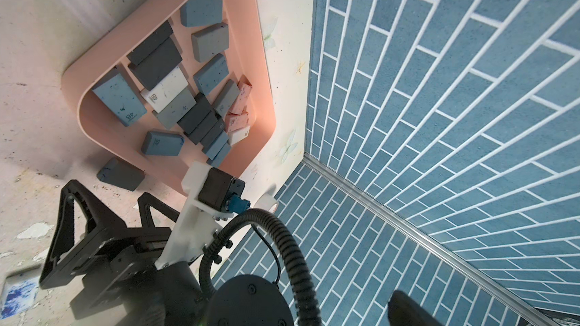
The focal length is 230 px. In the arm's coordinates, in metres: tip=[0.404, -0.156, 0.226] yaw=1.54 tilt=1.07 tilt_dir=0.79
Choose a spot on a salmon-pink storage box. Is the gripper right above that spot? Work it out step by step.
Salmon-pink storage box: at (71, 78)
Spot straight below the gripper: (23, 69)
Error right in the image ≈ 0.015 m
Error up in the image ≈ -0.009 m
Image right, in the arm's axes = (cos(yaw), sin(yaw)) = (cos(1.54), sin(1.54)) = (0.031, 1.000)
Image up, in the arm's axes = (-sin(yaw), cos(yaw)) = (-1.000, 0.031)
Move = error right · image right + error up · image up = 0.015 · (0.031, 1.000) + (-0.009) · (-1.000, 0.031) = (0.009, 0.015) m
Target = tip + move = (0.404, -0.156) + (0.009, 0.015) = (0.413, -0.141) m
Distance to move = √(0.009² + 0.015²) = 0.017 m
Lined up (within 0.02 m)? 0.017 < 0.02, so yes
